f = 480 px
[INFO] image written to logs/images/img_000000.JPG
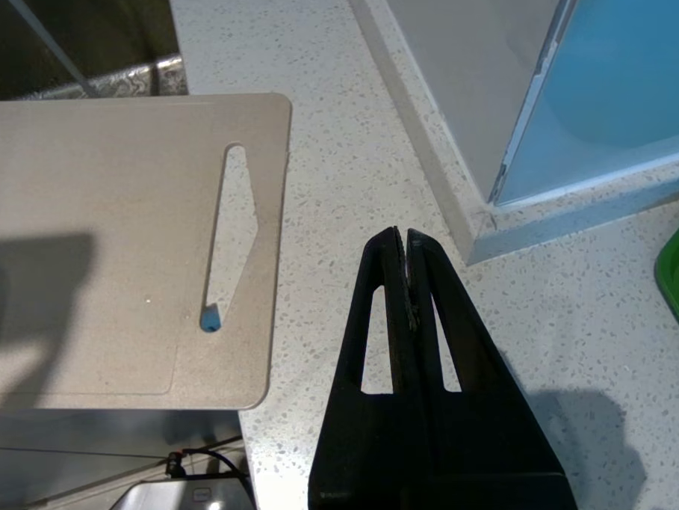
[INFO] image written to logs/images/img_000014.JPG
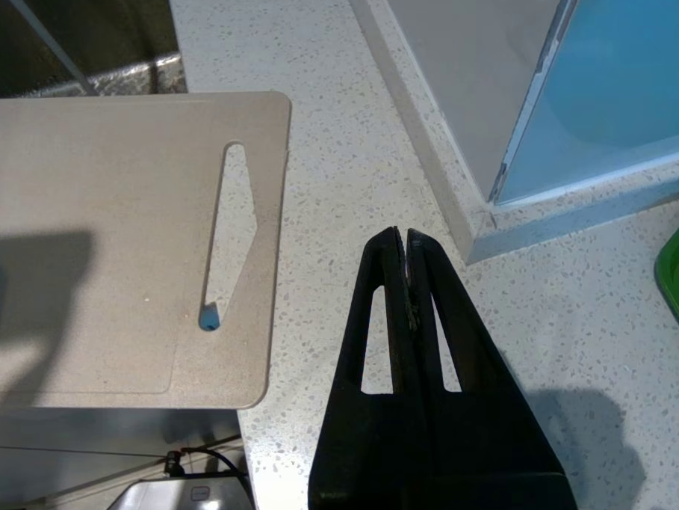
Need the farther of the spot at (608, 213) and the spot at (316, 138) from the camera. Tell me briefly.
the spot at (316, 138)
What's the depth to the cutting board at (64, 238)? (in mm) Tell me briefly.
337 mm.
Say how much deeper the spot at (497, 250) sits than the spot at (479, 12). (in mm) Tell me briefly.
About 96 mm further away.
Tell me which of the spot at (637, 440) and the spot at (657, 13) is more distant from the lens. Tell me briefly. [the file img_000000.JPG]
the spot at (637, 440)
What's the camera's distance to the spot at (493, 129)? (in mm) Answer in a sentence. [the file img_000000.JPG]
I'd say 255 mm.
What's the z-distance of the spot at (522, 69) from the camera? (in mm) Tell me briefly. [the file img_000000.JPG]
Roughly 207 mm.
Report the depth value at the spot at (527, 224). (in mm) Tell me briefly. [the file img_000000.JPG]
305 mm, roughly.
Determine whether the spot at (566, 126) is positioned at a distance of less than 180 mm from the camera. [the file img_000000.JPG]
No
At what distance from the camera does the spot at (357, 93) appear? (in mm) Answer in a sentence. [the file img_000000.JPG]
Its depth is about 407 mm.
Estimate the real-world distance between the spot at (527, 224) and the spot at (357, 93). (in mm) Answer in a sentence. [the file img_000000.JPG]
I get 187 mm.
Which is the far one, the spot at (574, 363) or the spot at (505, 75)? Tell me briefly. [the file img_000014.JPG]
the spot at (574, 363)
